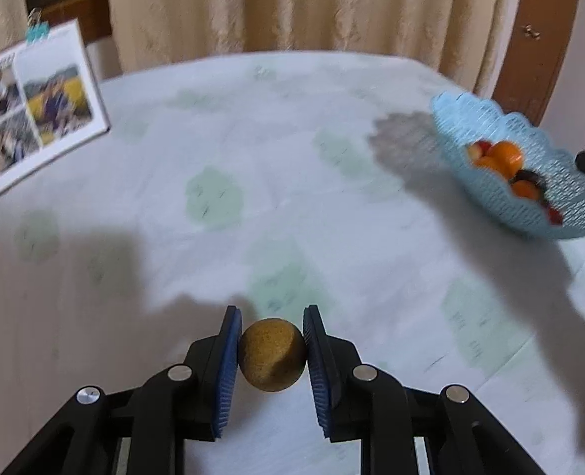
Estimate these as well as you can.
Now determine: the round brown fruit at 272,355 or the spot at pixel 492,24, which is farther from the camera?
The spot at pixel 492,24.
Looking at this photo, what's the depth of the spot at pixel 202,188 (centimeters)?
Approximately 23.3cm.
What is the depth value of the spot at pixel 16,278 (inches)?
Approximately 6.3in.
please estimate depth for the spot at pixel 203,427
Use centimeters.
Approximately 6.3cm.
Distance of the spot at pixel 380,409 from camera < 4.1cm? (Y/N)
N.
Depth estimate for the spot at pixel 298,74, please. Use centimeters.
Approximately 40.9cm.
